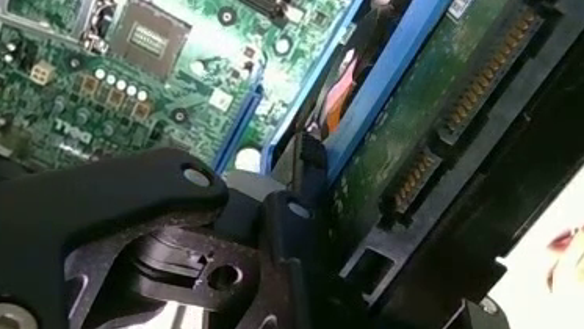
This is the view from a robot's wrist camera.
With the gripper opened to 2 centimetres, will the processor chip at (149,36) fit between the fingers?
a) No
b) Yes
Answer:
a
